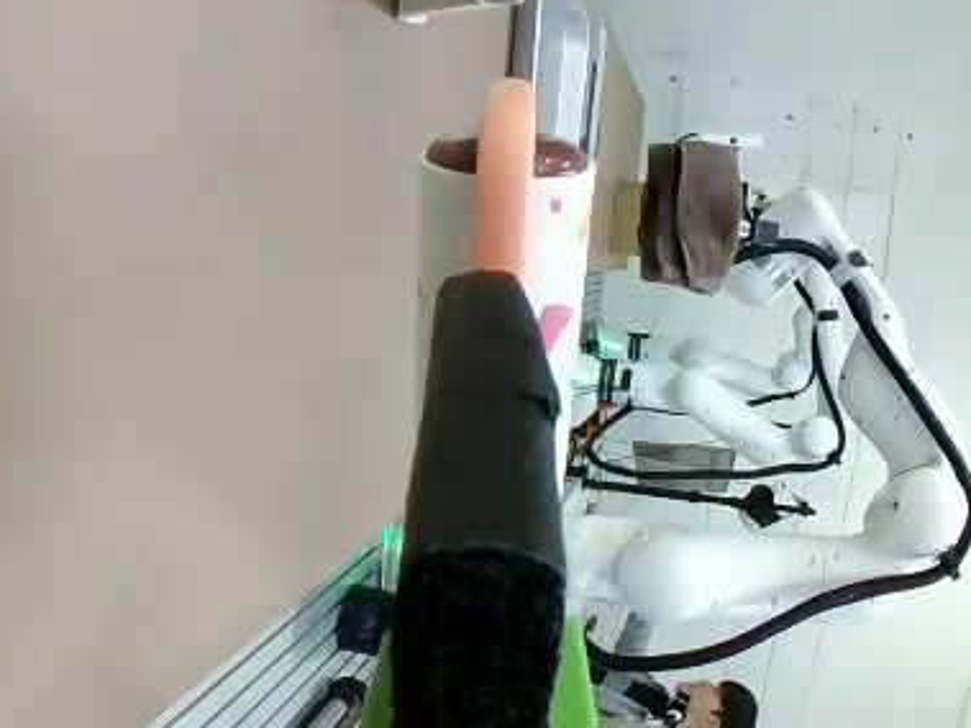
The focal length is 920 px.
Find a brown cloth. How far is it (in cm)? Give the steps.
Pixel: (695, 183)
Edge pixels: (682, 286), (700, 141)
Span in pixels = √((700 - 682)² + (286 - 141)²) = 146 px
Real span ≈ 15.0 cm
Depth = focal length · real span / span in pixels = 920 · 15.0 / 146 = 94.5 cm
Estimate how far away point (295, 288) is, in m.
0.468
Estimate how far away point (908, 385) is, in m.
1.070
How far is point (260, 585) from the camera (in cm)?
48.2
